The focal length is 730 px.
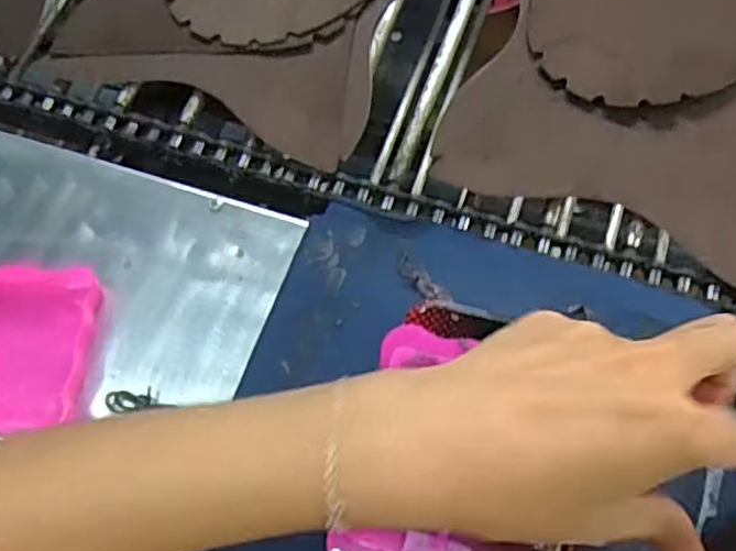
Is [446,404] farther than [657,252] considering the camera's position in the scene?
No

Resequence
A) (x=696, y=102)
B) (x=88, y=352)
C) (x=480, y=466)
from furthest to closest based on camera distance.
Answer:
(x=696, y=102), (x=88, y=352), (x=480, y=466)

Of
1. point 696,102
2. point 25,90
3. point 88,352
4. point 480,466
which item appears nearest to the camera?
point 480,466

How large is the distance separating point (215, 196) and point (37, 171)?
0.452ft

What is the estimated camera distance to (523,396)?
226 mm

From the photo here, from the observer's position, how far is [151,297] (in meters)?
0.485

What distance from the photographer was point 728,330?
0.822 ft

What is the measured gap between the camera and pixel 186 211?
50.7 cm

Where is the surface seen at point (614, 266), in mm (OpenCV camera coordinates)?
(168, -6, 494)

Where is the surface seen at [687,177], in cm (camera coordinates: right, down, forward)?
(22.6, -7.0, 51.5)

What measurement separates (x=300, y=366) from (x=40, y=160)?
258 mm

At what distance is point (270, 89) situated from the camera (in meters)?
0.565

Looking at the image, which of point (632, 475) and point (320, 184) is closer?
point (632, 475)

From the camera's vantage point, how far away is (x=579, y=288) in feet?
1.558

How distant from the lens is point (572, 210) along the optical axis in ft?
1.685

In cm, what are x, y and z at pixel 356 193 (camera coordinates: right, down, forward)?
(-0.8, -6.0, 53.0)

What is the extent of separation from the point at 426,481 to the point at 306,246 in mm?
282

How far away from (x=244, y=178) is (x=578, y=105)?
254 mm

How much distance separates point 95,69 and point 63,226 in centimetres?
15.0

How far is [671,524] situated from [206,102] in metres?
0.449

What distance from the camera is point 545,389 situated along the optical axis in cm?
22.7

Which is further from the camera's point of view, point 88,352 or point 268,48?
point 268,48

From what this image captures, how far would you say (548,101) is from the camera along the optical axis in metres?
0.543
